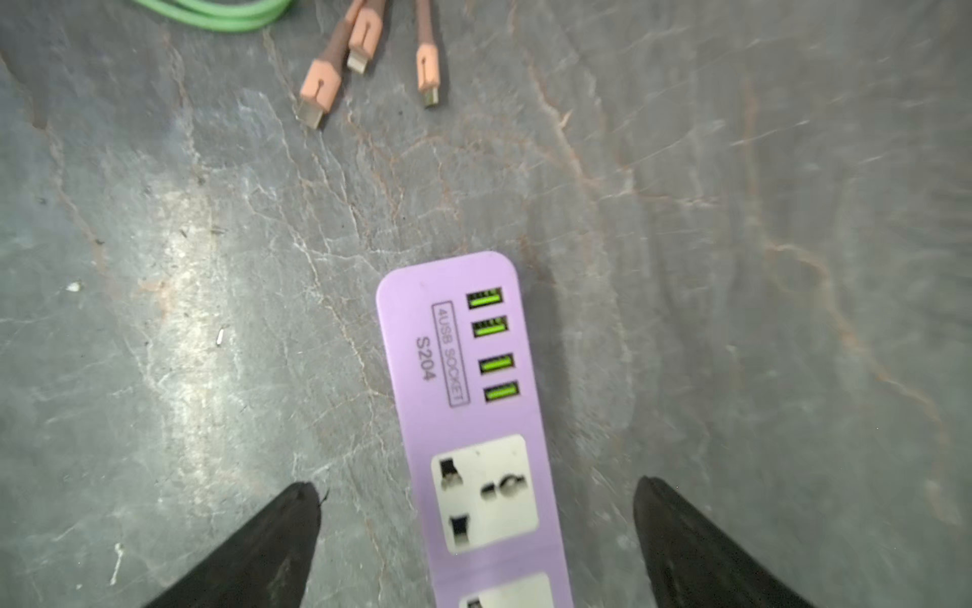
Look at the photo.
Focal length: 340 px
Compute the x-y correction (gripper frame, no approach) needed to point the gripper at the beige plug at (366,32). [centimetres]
4.0 centimetres left; 11.5 centimetres up
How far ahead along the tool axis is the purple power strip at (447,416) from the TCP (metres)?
0.026 metres
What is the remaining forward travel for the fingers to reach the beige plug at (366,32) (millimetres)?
101 millimetres
